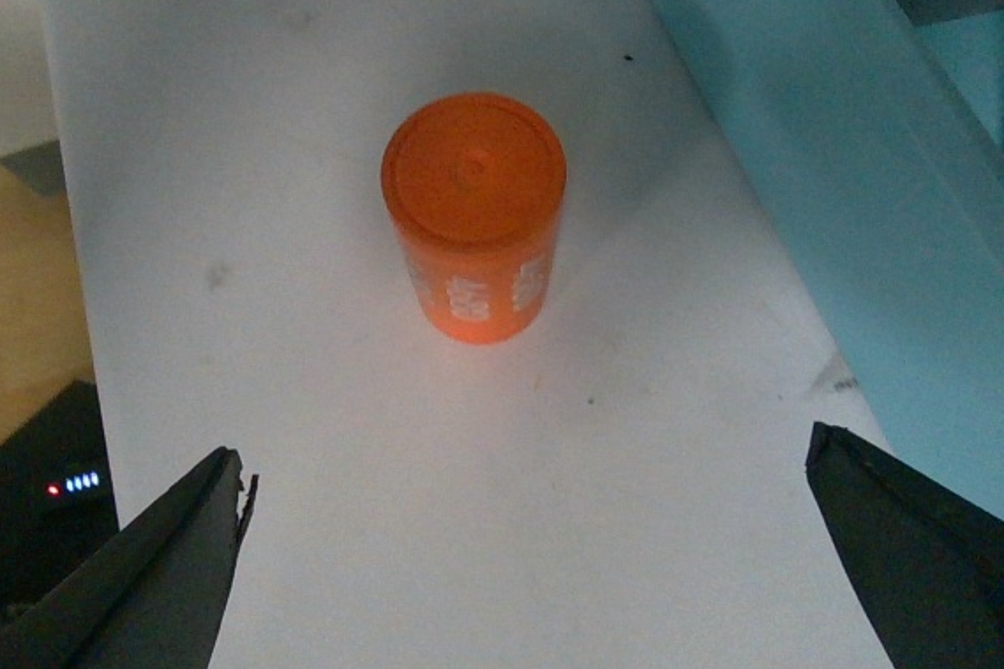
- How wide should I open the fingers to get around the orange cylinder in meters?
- 0.042 meters
